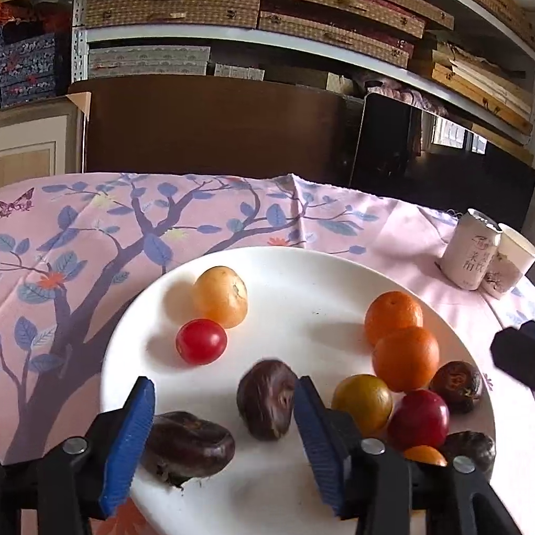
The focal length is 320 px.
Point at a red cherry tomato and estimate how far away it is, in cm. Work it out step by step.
Position in the image: (199, 341)
Edge pixels: (183, 358), (218, 324)
Apparent size = √((218 − 183)² + (358 − 324)²) = 49 px
Real size ≈ 3.0 cm
Distance = focal length × real size / apparent size = 320 × 3.0 / 49 = 19.6 cm
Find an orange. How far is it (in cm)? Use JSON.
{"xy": [394, 310], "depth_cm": 20.8}
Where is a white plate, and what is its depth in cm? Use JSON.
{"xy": [258, 523], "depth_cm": 12.9}
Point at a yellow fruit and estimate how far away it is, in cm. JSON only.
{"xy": [362, 395], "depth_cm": 15.6}
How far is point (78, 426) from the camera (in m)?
0.166
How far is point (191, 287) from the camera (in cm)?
23.3
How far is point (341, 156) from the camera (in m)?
0.947
